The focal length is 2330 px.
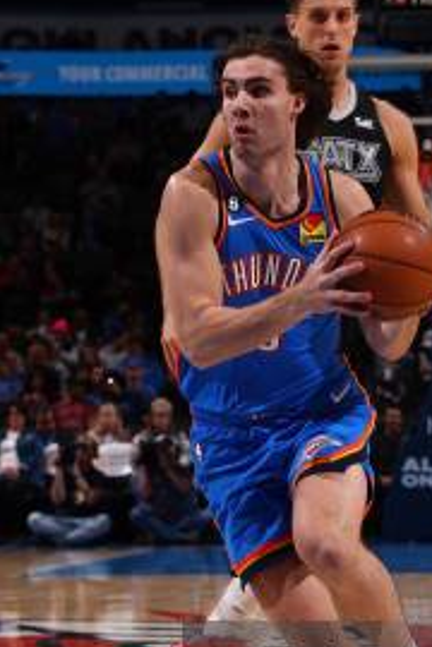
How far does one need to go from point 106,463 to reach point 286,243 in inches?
509

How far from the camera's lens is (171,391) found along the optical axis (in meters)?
22.4

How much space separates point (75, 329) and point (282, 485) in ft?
58.8

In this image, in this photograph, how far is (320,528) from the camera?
6578 millimetres

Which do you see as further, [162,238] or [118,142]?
[118,142]

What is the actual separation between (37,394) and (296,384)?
575 inches

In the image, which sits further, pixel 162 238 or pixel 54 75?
pixel 54 75

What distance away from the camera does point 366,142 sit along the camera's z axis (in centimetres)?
801

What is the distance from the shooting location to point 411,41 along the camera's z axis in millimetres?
17976

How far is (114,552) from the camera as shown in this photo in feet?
62.3

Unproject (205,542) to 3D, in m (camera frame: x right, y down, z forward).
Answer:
(-0.09, 1.86, 19.68)

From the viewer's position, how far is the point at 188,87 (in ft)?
96.8

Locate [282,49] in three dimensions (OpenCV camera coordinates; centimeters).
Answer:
(19, -78, 669)

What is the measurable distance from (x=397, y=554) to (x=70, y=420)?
377cm

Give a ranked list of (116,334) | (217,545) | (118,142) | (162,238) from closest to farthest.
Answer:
(162,238)
(217,545)
(116,334)
(118,142)

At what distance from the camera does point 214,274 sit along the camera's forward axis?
6.63m

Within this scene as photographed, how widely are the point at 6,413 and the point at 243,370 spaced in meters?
14.2

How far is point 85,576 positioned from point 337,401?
378 inches

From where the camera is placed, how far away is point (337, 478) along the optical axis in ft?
22.1

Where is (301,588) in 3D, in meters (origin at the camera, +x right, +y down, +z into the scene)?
(0.25, 0.79, 6.92)

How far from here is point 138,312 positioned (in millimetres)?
25194

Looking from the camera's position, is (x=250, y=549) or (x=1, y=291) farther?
(x=1, y=291)

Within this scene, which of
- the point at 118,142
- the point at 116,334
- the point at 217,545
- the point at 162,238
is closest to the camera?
the point at 162,238
